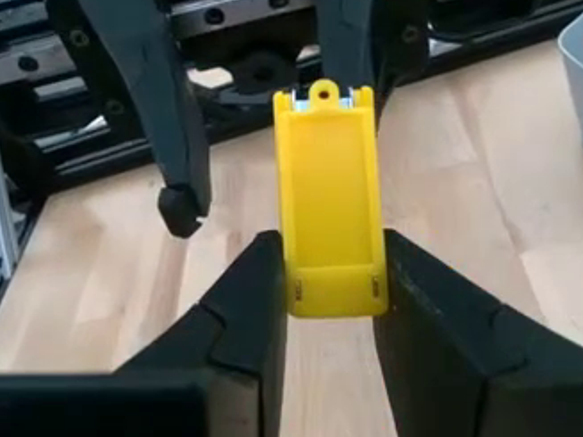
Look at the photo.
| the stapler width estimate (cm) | 1.6 |
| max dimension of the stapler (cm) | 3.9 |
